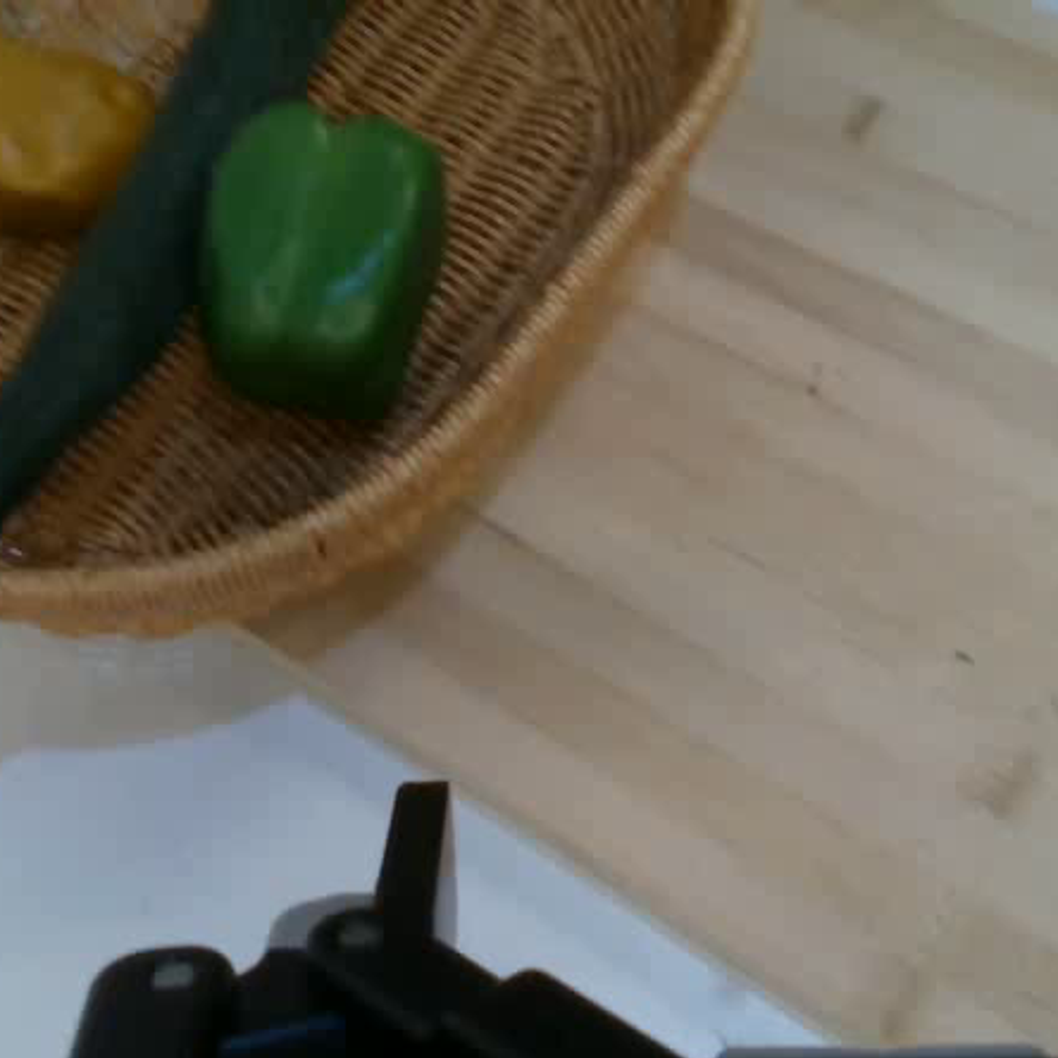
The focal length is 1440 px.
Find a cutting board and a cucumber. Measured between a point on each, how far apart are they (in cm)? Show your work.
Cutting board: pixel (866, 549), depth ≈ 43.3 cm
Cucumber: pixel (125, 296), depth ≈ 40.0 cm
Offset across the image ≈ 22.4 cm
Depth offset = 43.3 - 40.0 = 3.3 cm
Total distance = √(offset across the image² + depth offset²) = √(22.4² + 3.3²) = 22.6 cm
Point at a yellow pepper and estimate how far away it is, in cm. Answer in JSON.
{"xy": [8, 137], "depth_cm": 44.7}
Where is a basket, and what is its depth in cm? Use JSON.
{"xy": [208, 506], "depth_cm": 44.5}
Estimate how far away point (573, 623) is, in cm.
43.1
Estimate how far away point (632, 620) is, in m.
0.43
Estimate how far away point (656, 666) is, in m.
0.42
